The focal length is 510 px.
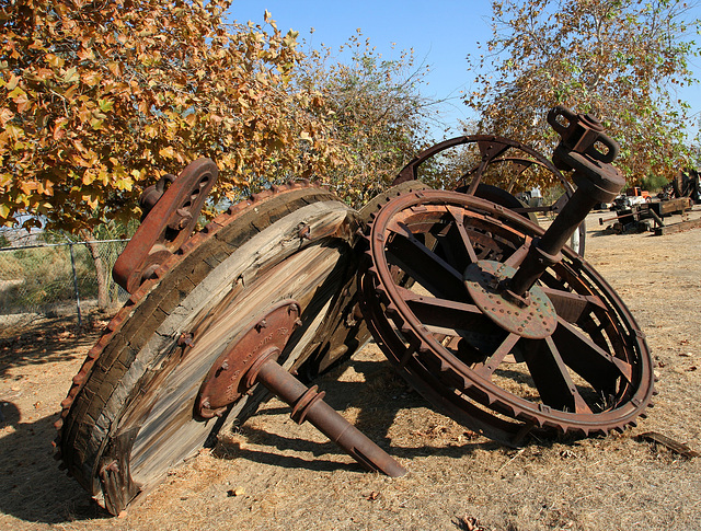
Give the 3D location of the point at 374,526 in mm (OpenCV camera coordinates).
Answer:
(122, 1351, 2629)

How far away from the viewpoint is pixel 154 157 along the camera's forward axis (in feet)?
17.3

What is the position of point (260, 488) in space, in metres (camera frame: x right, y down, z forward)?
(-0.57, 1.40, 3.18)

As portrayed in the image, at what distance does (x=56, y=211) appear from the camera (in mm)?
5676

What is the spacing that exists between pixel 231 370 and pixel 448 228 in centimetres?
265

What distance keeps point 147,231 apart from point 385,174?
8.88 m

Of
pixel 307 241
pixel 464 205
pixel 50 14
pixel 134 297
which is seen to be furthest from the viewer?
pixel 50 14

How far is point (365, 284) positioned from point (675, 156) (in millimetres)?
11621

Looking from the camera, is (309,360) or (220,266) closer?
(220,266)

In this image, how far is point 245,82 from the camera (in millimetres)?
5613

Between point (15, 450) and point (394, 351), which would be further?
point (15, 450)

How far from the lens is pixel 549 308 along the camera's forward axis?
12.3ft

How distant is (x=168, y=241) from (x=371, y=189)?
831 centimetres

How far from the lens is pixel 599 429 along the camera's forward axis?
9.79 ft

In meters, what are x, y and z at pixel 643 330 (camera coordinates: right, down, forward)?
(3.24, 0.71, 5.61)

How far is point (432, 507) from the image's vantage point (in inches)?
108

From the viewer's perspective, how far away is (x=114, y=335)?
8.05ft

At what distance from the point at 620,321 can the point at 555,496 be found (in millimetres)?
1960

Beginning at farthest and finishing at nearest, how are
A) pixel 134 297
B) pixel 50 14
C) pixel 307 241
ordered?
pixel 50 14 → pixel 307 241 → pixel 134 297

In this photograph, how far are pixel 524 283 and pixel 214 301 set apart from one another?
6.97 ft

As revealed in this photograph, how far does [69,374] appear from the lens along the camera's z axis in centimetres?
636

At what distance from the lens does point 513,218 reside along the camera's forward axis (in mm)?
4402
